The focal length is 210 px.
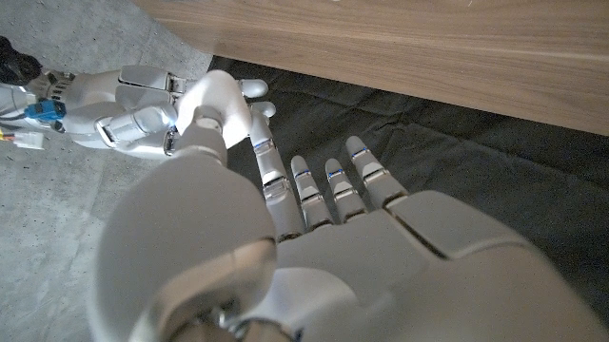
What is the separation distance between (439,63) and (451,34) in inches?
2.46

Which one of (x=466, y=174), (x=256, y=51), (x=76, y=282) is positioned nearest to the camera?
(x=466, y=174)

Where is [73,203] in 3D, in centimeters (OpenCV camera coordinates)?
(-78.6, 8.8, 73.7)

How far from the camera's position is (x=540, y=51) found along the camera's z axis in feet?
0.809

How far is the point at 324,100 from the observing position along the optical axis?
0.581 m

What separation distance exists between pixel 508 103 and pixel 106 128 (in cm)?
55.1

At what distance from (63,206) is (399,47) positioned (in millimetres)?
1069

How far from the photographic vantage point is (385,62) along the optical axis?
394 mm

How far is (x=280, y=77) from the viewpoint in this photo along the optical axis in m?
0.658

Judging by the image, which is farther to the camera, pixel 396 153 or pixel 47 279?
pixel 47 279

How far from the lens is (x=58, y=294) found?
792 mm

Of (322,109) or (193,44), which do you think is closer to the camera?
(322,109)

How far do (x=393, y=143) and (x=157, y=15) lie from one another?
32.17 inches

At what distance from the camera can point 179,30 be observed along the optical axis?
74.0 centimetres

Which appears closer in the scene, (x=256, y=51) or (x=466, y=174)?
(x=466, y=174)

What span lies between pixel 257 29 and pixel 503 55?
456 millimetres

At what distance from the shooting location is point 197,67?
2.980 feet

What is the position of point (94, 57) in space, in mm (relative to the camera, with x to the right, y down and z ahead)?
(-641, -342, 662)

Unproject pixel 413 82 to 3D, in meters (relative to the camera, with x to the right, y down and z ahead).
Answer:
(0.221, -0.169, 0.413)

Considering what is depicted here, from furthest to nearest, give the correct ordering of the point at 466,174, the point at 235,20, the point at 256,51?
the point at 256,51 → the point at 235,20 → the point at 466,174

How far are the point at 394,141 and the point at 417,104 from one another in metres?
0.085

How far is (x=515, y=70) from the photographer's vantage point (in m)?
0.287

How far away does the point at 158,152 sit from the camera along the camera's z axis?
0.222 meters
